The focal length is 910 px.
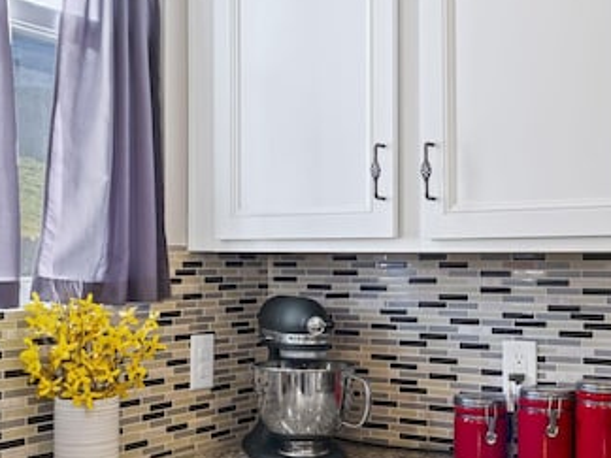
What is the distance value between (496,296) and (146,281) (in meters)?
0.78

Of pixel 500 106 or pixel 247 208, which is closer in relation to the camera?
pixel 500 106

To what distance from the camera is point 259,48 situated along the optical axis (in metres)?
2.01

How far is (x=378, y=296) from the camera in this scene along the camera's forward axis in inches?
86.8

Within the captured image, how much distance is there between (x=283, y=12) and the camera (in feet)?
6.46

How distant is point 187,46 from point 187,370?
29.3 inches

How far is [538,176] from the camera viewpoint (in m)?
1.66

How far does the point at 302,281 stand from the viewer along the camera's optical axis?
7.63 feet

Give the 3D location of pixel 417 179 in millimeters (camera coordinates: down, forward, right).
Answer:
(-97, 1819, 223)

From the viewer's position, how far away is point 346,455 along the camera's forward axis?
2.04 m

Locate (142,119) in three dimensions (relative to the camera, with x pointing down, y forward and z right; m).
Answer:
(-0.23, 1.96, -0.35)

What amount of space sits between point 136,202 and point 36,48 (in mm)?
366

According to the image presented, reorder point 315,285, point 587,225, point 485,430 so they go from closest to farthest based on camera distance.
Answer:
1. point 587,225
2. point 485,430
3. point 315,285

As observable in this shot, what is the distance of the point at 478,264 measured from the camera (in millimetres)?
2066

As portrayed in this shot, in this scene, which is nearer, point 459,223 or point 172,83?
point 459,223

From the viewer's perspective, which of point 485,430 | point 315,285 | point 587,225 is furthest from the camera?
point 315,285

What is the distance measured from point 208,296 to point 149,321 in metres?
0.41

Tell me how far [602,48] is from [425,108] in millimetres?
351

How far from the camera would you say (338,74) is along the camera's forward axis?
189cm

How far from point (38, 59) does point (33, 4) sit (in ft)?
0.35

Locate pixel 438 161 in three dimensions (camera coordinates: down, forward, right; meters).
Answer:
(-0.13, 1.78, 0.26)

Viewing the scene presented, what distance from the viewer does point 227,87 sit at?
2.05 metres
